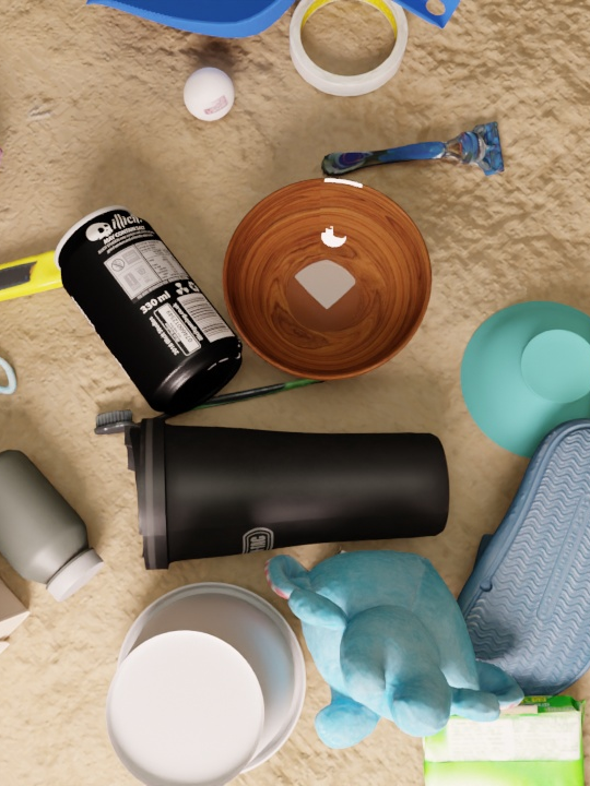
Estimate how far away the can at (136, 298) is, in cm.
73.3
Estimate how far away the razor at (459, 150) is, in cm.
78.0
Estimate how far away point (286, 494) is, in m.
0.649
